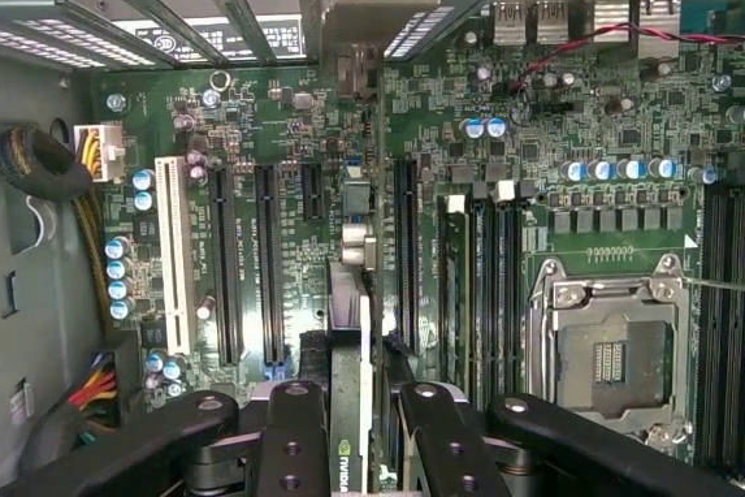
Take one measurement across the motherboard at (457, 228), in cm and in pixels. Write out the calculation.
Actual size ≈ 27.6 cm
Edge pixels: (101, 195), (702, 252)
Apparent size = √((702 − 101)² + (252 − 195)²) = 604 px
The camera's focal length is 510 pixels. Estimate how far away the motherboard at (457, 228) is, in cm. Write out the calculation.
Distance from the camera = focal length × actual size / apparent size = 510 × 27.6 / 604 = 23.3 cm
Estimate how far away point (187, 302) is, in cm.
22.2
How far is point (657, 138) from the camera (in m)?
0.230
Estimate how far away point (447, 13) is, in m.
0.138
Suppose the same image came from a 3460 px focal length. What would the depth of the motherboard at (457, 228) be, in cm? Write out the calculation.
Distance from the camera = focal length × actual size / apparent size = 3460 × 27.6 / 604 = 158.1 cm
